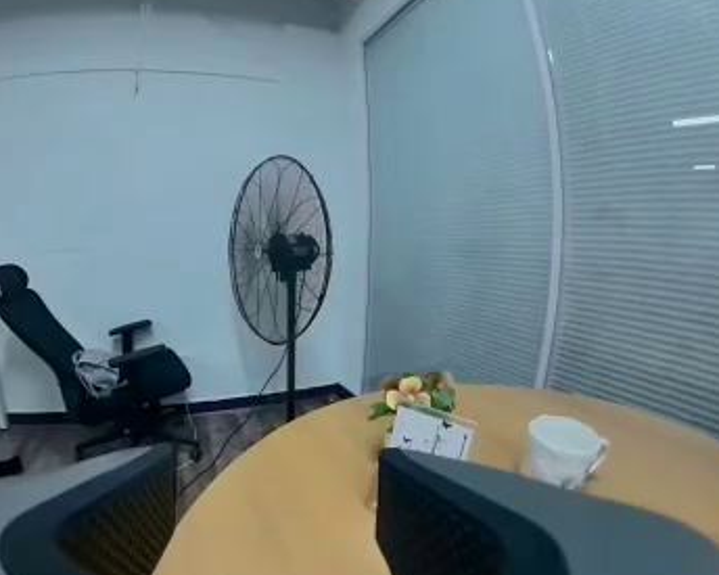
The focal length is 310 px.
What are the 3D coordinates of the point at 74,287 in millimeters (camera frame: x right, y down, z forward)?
(-1468, -12, 1226)

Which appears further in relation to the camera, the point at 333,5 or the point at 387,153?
the point at 333,5

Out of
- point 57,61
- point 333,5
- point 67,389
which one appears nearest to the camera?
point 67,389

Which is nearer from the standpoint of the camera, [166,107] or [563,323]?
[563,323]

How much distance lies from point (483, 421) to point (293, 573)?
1.431 ft

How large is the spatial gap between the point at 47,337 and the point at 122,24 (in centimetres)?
178.6

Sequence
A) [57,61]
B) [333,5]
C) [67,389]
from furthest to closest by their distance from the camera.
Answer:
[333,5], [57,61], [67,389]

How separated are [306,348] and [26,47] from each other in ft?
8.226

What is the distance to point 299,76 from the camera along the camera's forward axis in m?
1.751

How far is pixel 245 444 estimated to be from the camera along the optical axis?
1459 mm

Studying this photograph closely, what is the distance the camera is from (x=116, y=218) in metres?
1.315

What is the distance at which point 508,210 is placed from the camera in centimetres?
110.5

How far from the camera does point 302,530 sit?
0.292 m

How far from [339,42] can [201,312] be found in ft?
6.492

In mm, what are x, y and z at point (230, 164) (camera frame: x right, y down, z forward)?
(-690, -702, 1603)

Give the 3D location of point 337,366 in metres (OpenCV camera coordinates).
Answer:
(-0.134, 0.525, 2.066)

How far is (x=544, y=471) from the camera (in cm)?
35.3

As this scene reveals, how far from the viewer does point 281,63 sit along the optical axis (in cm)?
168.6

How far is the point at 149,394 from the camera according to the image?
108.3cm

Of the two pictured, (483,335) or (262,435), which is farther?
(262,435)

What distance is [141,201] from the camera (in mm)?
1376

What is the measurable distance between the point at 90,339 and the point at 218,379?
774mm

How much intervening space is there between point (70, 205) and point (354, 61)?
1849mm
